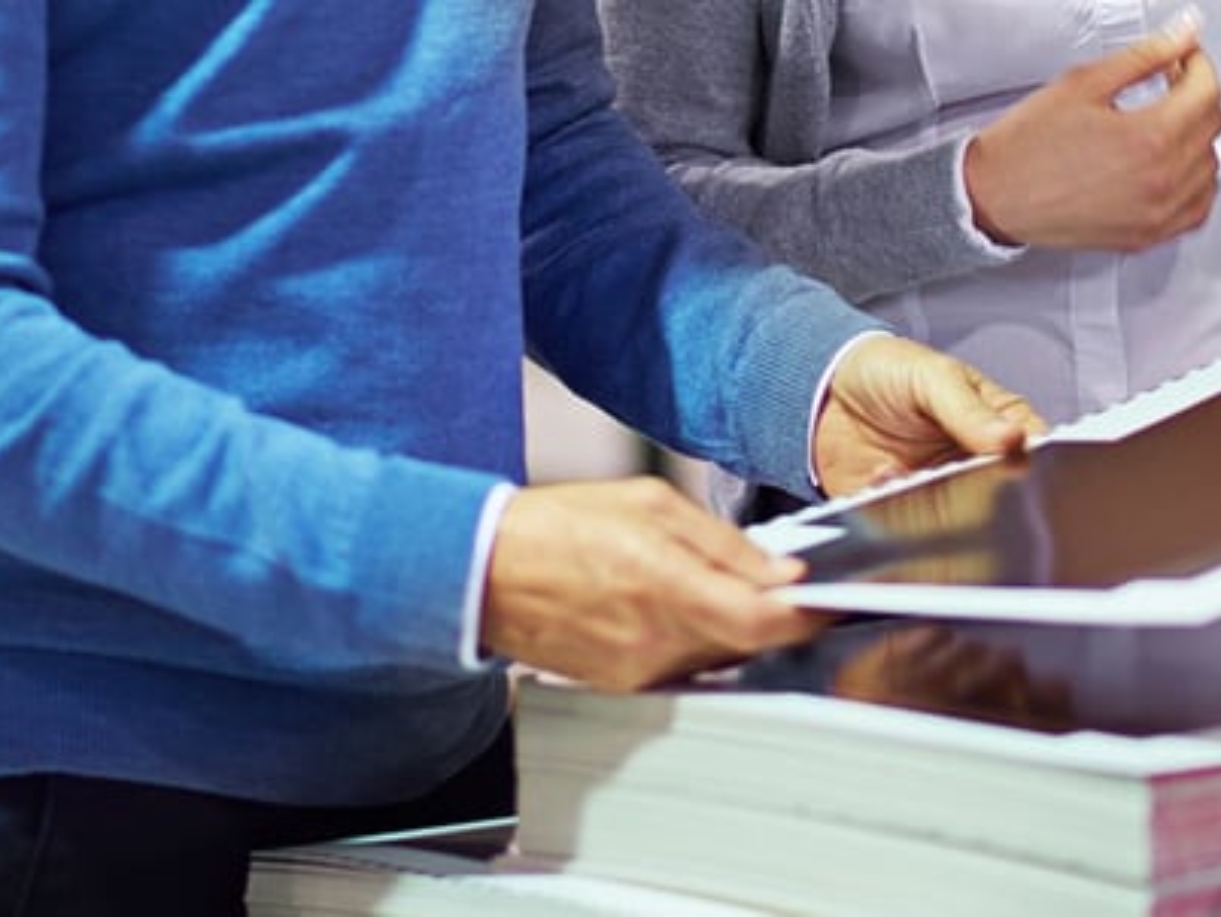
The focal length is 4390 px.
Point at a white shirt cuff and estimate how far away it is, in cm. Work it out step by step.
Pixel: (481, 575)
Opposite edges: (466, 666), (499, 484)
Apparent span = √((499 - 466)² + (666 - 484)²) = 185 px
Actual span ≈ 8.2 cm
Depth = focal length · actual span / apparent span = 4390 · 8.2 / 185 = 194.6 cm
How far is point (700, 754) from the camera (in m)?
1.94
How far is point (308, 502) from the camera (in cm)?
192.6
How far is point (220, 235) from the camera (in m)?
2.09
